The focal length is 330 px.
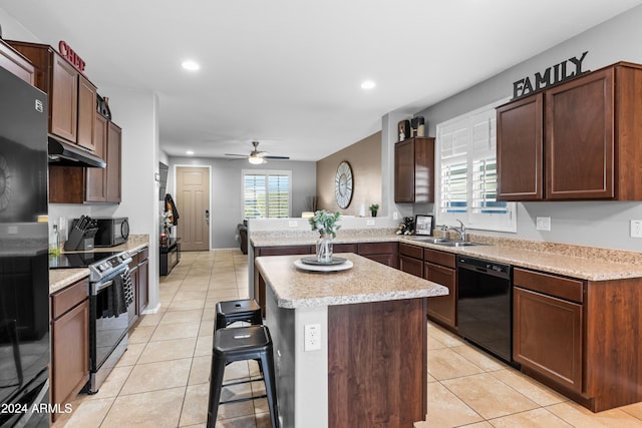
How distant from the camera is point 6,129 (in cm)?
88

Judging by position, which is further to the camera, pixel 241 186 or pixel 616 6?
pixel 241 186

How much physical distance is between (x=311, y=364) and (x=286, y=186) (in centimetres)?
859

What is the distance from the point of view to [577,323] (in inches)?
82.4

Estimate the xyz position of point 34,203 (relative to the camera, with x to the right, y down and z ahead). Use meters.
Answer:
(-0.87, -0.03, 1.00)

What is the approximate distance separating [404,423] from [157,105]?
430cm

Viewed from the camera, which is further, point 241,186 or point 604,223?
point 241,186

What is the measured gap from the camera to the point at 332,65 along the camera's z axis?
3.27 metres

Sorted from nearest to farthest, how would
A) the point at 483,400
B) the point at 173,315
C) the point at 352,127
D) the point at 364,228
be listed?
1. the point at 483,400
2. the point at 173,315
3. the point at 364,228
4. the point at 352,127

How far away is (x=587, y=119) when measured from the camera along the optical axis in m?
2.29

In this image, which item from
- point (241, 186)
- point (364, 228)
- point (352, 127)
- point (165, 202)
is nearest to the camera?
point (364, 228)

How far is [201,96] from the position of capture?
4180 mm

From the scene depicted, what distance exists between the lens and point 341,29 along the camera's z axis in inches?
102

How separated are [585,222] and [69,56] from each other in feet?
13.9

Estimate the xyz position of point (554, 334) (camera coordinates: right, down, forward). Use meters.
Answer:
(1.60, 0.82, 2.26)

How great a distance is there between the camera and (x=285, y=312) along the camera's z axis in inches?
67.2

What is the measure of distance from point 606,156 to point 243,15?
8.82 ft

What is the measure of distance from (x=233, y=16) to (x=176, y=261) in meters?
5.60

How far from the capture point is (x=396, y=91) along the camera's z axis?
13.1ft

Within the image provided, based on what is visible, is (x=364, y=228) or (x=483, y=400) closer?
(x=483, y=400)

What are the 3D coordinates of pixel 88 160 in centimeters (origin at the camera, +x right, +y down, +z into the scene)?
(-183, -42, 260)

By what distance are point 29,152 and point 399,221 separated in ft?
14.6

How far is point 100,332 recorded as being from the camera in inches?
94.4
